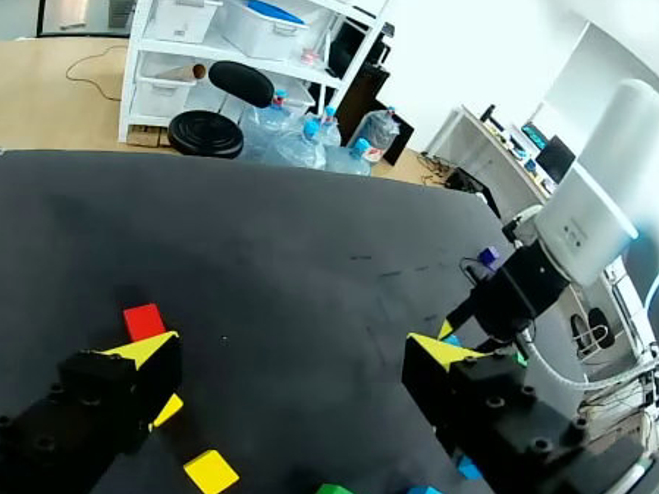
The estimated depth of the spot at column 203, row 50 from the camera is 106.0 cm.
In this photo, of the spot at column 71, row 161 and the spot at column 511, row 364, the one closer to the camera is the spot at column 511, row 364.
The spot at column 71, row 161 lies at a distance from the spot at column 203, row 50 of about 110.5 cm.
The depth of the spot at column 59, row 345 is 17.8 cm.
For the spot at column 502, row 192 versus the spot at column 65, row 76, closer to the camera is the spot at column 65, row 76.
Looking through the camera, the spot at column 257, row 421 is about 23.8 cm away.
